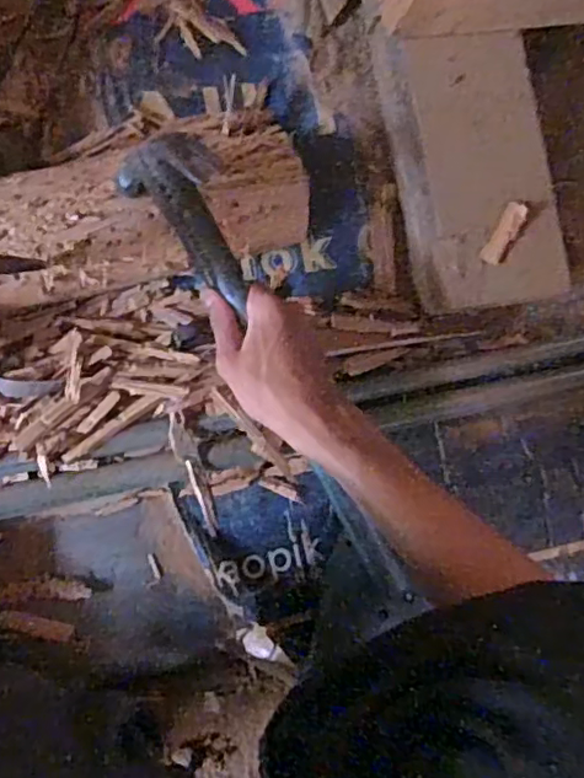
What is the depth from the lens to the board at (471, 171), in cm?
60.8
